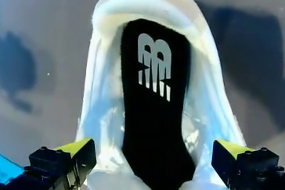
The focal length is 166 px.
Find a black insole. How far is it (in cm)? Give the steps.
Position in the image: (154, 114)
Opposite edges: (124, 107), (183, 105)
Size in pixels = √((183 - 124)² + (107 - 105)²) = 59 px
True size ≈ 5.5 cm
Depth = focal length · true size / size in pixels = 166 · 5.5 / 59 = 15.5 cm
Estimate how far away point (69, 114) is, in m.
0.210
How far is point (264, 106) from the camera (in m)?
0.182
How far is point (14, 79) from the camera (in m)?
0.210
